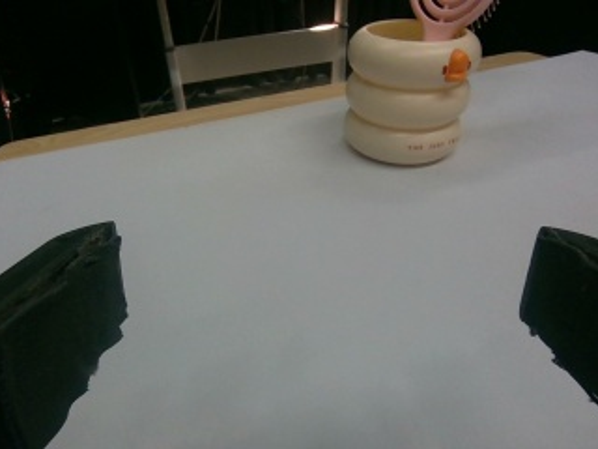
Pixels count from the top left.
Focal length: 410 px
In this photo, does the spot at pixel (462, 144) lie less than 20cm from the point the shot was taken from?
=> no
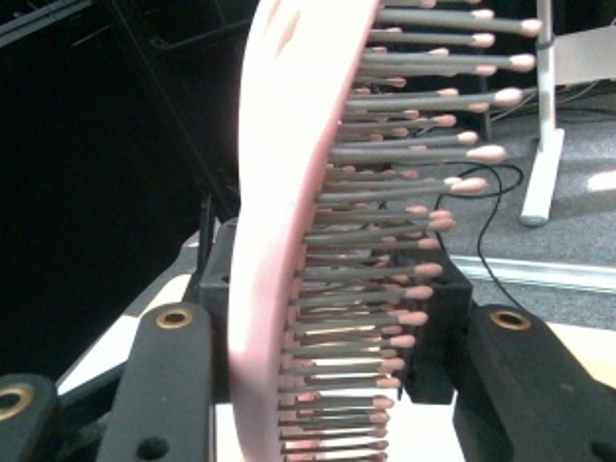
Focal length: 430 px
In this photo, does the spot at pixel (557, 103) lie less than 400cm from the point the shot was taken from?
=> yes
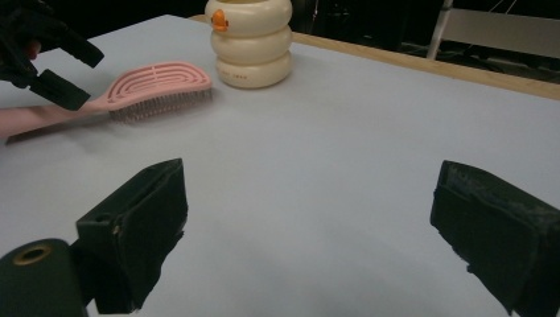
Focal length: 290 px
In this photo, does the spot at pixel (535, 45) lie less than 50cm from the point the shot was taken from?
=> no
